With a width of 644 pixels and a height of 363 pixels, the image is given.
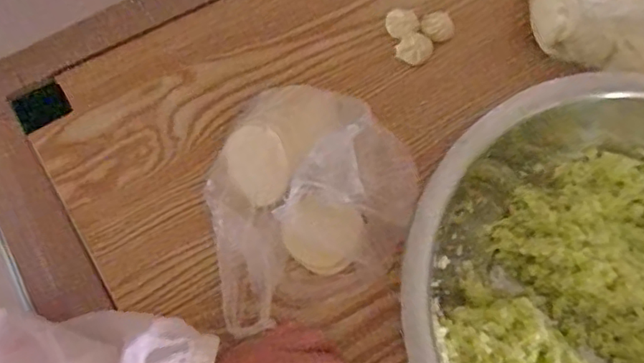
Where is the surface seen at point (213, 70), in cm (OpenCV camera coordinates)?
(-9.7, -9.9, 51.3)

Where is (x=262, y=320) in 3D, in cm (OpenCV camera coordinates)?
(-4.2, 9.8, 40.5)

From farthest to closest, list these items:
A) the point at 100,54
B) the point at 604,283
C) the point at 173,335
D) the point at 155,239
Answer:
the point at 100,54
the point at 155,239
the point at 604,283
the point at 173,335

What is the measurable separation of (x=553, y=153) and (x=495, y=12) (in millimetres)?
180

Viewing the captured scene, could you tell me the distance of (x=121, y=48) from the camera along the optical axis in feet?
1.699

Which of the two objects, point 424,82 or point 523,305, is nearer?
point 523,305

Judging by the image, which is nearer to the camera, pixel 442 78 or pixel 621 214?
pixel 621 214

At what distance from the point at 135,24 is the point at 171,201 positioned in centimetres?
18.4

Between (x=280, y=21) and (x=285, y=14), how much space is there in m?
0.010

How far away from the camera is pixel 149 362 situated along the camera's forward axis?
1.133 feet

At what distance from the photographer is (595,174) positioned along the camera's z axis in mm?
450

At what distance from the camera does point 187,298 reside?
1.396 ft

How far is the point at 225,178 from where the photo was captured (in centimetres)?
42.5

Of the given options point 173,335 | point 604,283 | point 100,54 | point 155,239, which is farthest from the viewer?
point 100,54

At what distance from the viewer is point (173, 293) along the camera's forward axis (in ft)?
1.402

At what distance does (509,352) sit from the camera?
370 millimetres

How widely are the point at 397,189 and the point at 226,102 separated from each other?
170 millimetres

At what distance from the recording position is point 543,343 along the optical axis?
1.242 ft

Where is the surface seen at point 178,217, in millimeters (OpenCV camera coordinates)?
(-113, 29, 452)

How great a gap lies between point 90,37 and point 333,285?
12.53 inches

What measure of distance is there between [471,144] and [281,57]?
212 mm

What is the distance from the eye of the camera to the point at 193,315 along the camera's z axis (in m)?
0.420

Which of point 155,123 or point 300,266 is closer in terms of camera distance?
point 300,266
